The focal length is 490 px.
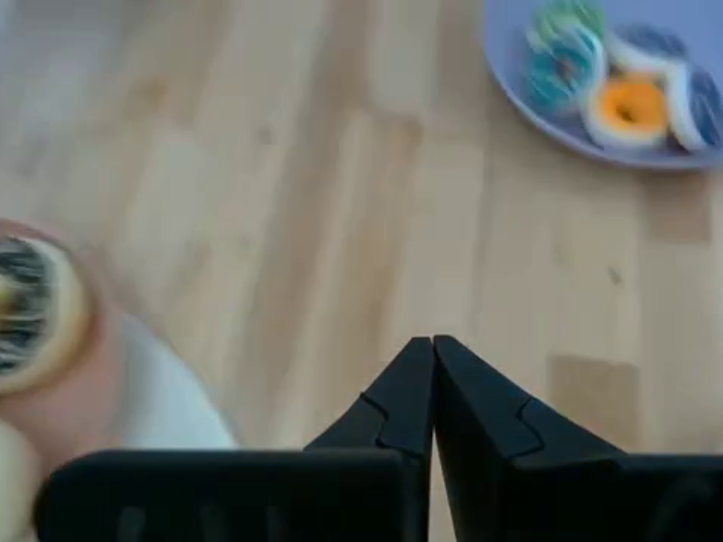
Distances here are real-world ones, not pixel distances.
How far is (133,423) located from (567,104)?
300 millimetres

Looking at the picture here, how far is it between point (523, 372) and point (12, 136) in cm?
36.7

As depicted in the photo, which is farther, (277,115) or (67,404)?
(277,115)

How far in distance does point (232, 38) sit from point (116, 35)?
90 mm

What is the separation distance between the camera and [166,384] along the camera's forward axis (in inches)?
10.49

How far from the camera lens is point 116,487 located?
36mm

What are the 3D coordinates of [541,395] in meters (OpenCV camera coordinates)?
(0.093, 0.064, 0.245)

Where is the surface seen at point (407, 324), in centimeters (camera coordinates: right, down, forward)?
(2.6, 2.9, 26.7)

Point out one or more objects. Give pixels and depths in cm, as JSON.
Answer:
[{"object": "brown-iced donut", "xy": [11, 309], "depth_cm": 25.3}, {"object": "white plate", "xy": [169, 407], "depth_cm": 26.2}]

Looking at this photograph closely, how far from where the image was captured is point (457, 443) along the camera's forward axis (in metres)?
0.080

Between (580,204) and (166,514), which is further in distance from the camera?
(580,204)

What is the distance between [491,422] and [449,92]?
295 mm

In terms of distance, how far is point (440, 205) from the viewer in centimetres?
29.2

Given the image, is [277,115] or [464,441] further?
[277,115]

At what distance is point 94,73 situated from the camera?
0.361m

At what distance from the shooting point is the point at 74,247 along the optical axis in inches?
12.11

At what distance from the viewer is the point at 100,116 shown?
1.132ft

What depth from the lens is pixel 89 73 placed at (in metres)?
0.361
